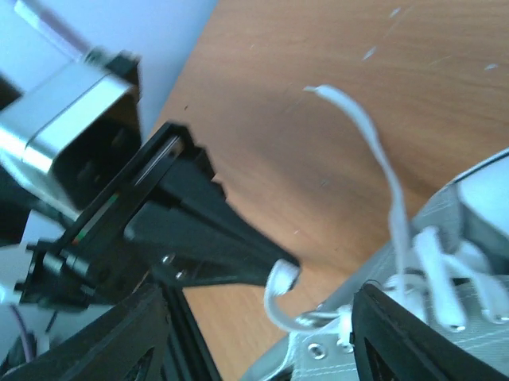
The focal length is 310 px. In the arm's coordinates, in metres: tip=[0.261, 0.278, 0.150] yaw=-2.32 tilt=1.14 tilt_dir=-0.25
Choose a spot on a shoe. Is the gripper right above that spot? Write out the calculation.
Shoe: pixel (456, 238)
Going straight down, the gripper lands at: (428, 325)
Gap right in the picture: about 0.038 m
Gap up in the picture: about 0.033 m
Picture right, in the arm's axes = (cos(yaw), sin(yaw)) = (cos(-2.32), sin(-2.32)) = (-0.681, -0.732)
Picture up, in the arm's axes = (-sin(yaw), cos(yaw)) = (0.732, -0.681)
Move = gap right * picture right + gap up * picture up = 0.038 * (-0.681, -0.732) + 0.033 * (0.732, -0.681) = (-0.002, -0.050) m
New position = tip + move = (0.261, 0.278) + (-0.002, -0.050) = (0.259, 0.228) m
Length of the move = sqrt((-0.002)^2 + (-0.050)^2) = 0.050 m
Lined up (within 0.02 m)? 0.050 >= 0.02, so no
